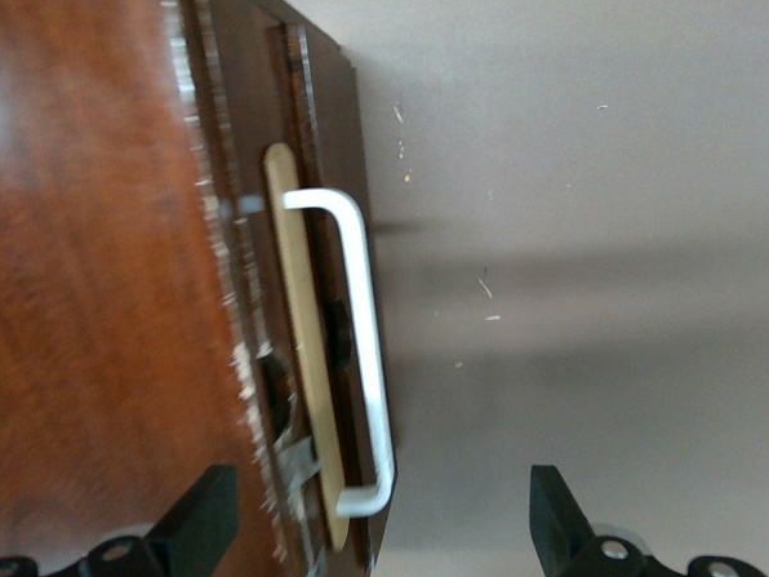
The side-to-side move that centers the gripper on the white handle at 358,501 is 19 mm to the left.
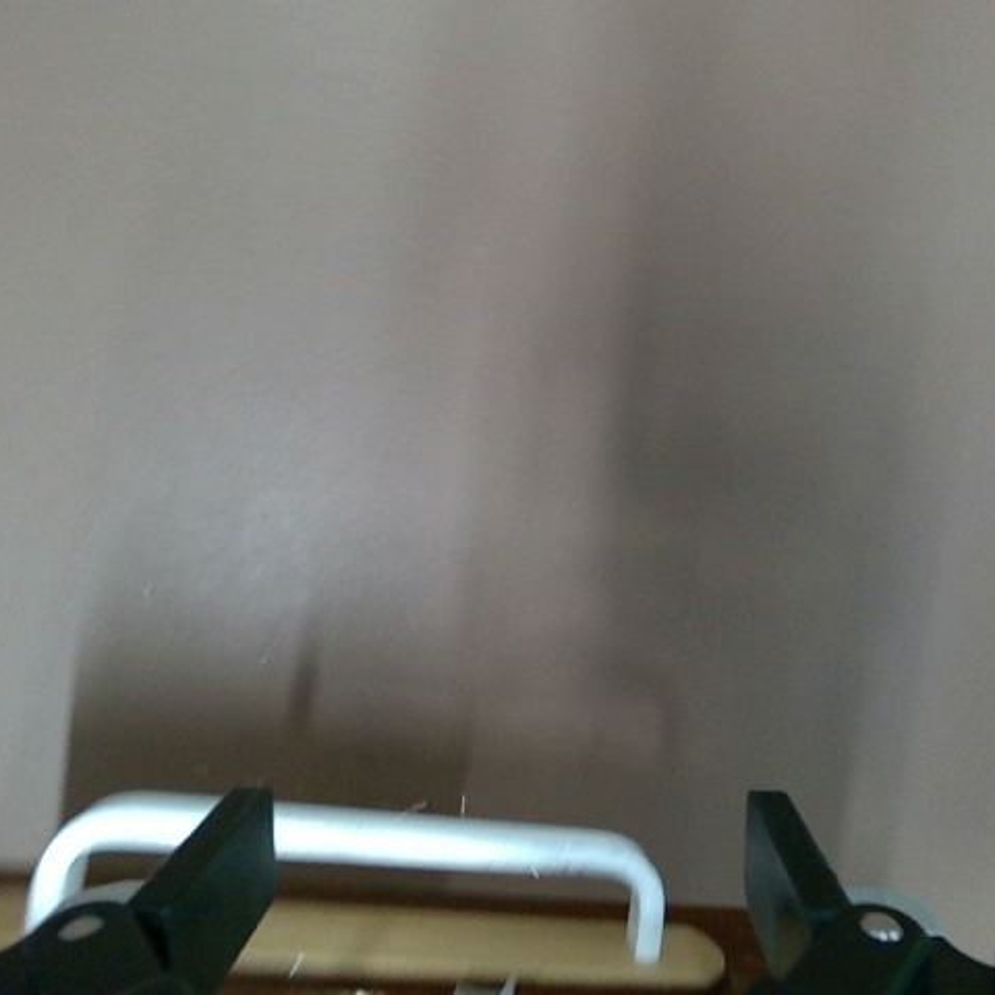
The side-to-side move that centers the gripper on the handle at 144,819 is 120 mm to the left.
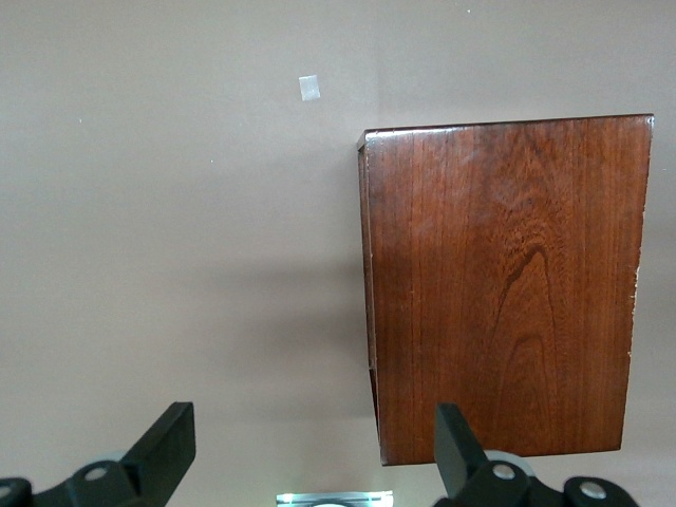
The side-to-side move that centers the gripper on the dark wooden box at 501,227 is 157 mm to the right.
